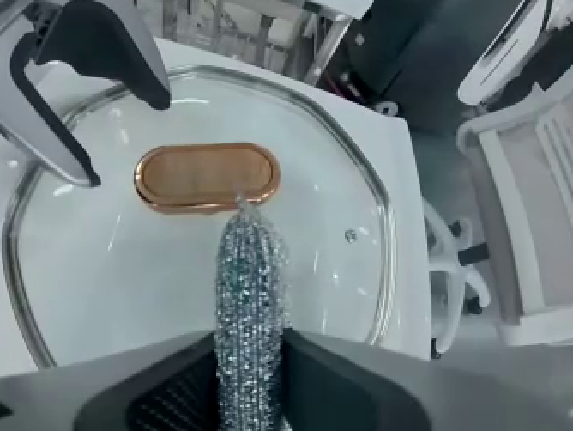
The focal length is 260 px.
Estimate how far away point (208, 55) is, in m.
0.259
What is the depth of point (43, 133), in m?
0.110
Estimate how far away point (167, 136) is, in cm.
21.7
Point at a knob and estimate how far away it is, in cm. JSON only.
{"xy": [206, 176], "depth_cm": 12.9}
